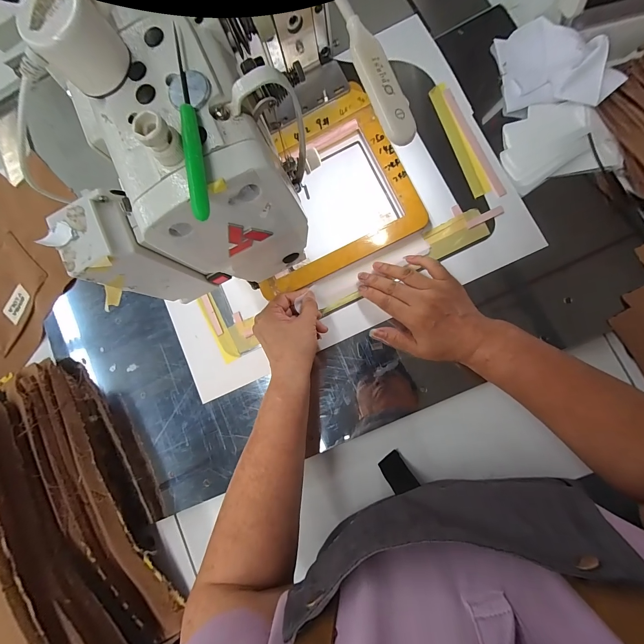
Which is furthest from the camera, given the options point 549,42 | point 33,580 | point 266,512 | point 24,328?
point 24,328

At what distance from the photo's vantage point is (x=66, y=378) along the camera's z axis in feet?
1.467

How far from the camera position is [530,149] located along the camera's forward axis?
0.389 meters

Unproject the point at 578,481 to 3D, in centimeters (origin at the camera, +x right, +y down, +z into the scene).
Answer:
(31.5, 19.6, 37.3)

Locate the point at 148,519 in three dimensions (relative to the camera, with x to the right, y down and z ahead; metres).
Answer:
(-0.254, 0.289, 0.444)

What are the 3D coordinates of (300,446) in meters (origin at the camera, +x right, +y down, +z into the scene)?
(-0.023, 0.137, 0.333)

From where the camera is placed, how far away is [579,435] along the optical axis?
0.288m

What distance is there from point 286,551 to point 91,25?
1.367ft

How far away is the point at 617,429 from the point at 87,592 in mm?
594

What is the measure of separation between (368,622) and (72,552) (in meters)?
0.400

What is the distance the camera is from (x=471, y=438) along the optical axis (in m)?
0.384

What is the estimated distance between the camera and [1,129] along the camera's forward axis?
54.8 centimetres

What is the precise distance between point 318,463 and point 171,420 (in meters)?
0.218

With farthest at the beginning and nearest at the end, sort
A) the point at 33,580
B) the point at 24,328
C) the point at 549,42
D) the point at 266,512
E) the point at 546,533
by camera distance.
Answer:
the point at 24,328 → the point at 549,42 → the point at 33,580 → the point at 266,512 → the point at 546,533

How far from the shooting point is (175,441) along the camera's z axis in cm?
43.2

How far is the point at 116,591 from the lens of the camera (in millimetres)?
380

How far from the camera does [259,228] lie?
0.221 metres

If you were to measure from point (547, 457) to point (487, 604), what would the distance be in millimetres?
253

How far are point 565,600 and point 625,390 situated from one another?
0.208 meters

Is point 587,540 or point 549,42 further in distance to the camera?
point 549,42

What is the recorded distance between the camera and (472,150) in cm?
40.5

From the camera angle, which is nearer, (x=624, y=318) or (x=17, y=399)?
(x=624, y=318)

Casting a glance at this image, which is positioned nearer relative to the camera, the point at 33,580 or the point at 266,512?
the point at 266,512
